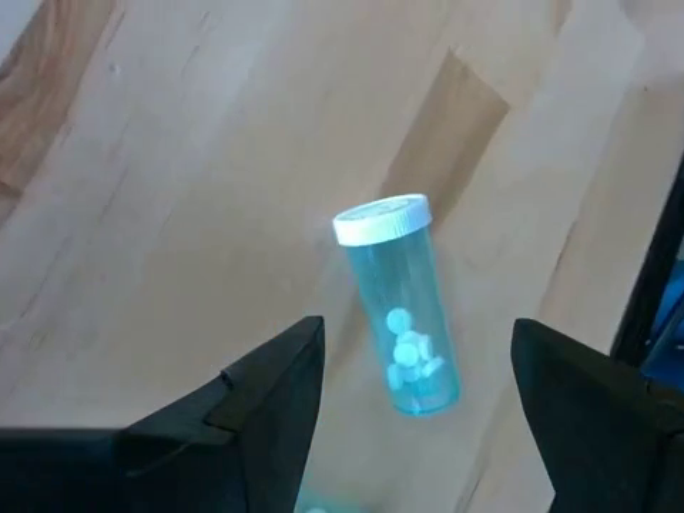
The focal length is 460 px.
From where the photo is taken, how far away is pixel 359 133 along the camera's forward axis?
0.152 m

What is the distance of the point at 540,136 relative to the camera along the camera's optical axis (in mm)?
181

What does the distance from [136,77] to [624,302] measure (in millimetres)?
220

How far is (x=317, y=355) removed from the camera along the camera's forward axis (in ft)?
0.317

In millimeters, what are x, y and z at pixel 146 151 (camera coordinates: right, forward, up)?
(-53, 130, 28)

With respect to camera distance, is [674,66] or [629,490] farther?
[674,66]

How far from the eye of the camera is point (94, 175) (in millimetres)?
126

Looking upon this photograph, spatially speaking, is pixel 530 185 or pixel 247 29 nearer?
pixel 247 29

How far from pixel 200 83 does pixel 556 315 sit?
16.4cm

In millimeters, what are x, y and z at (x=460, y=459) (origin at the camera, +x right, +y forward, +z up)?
(48, 181, -82)

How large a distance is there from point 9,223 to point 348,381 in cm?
10.6

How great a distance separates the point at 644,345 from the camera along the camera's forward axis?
0.209 m

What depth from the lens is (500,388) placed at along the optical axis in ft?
0.610

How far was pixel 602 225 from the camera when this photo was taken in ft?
0.656

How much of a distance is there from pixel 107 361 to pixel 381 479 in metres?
0.101

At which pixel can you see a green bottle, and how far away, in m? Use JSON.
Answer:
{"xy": [403, 312], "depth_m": 0.144}

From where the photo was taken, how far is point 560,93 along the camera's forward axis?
0.599 ft

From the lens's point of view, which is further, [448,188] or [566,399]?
[448,188]
